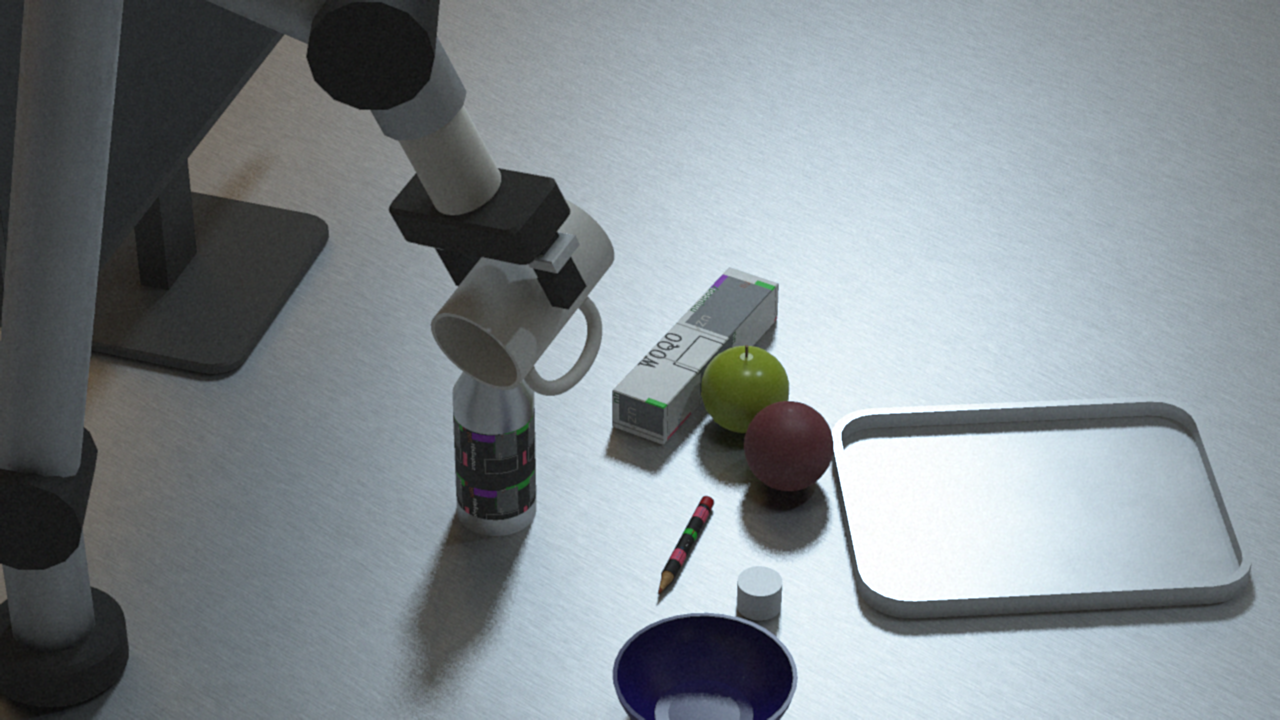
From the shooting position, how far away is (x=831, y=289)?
2.526m

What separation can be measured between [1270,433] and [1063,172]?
37.6 centimetres

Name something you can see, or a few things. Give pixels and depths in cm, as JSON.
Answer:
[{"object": "cap", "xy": [759, 593], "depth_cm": 219.5}, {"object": "ball", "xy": [789, 445], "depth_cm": 227.8}]

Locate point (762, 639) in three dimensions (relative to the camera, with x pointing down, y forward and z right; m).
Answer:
(0.192, 2.141, 0.084)

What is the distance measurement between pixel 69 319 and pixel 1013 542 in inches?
28.36

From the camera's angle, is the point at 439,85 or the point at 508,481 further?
the point at 508,481

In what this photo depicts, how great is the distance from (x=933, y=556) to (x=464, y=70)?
0.760m

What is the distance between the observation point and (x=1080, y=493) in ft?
7.601

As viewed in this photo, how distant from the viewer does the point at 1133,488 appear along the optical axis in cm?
232.2

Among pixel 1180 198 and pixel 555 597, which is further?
pixel 1180 198

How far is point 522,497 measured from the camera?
226.7 centimetres

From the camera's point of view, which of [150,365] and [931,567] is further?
[150,365]

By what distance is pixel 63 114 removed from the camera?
1.864 meters

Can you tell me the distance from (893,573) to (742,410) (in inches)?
7.23

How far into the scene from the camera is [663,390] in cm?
235.9

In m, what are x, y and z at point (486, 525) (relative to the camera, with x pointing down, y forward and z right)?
(0.121, 2.274, -0.112)

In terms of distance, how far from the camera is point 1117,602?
2216 millimetres

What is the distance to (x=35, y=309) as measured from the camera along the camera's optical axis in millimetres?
1951
